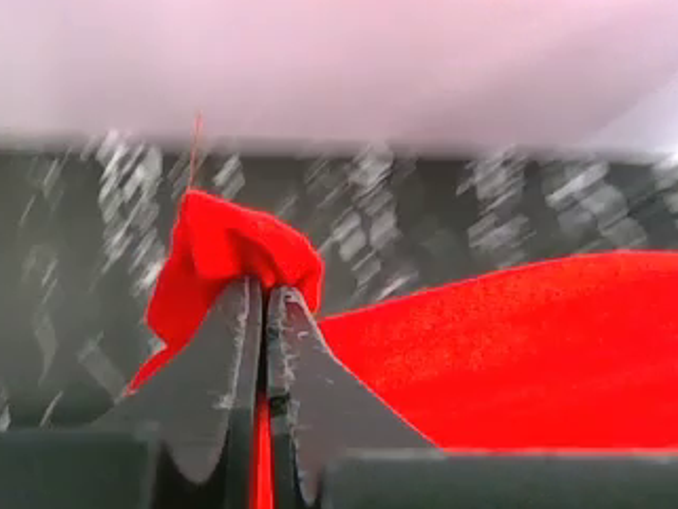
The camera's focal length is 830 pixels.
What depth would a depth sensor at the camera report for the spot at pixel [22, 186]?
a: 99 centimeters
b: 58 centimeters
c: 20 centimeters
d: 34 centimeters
b
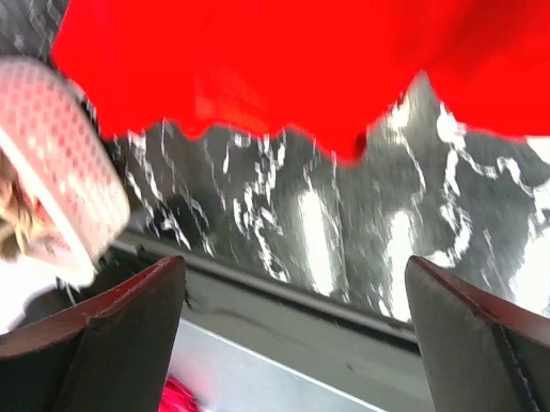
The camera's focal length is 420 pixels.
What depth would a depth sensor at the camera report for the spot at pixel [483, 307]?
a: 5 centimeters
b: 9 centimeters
b
